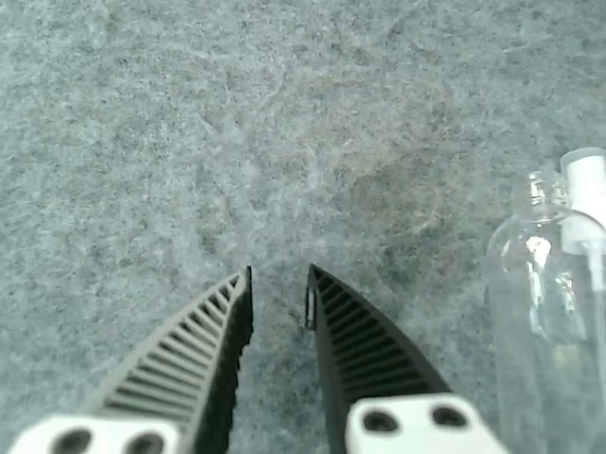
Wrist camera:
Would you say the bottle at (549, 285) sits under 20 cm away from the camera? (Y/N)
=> Y
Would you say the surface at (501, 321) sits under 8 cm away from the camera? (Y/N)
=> N
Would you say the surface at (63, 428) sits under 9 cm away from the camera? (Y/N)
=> Y
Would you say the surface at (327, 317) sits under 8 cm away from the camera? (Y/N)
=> N
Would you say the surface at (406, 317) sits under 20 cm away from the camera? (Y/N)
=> Y
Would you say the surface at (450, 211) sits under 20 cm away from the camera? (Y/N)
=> Y
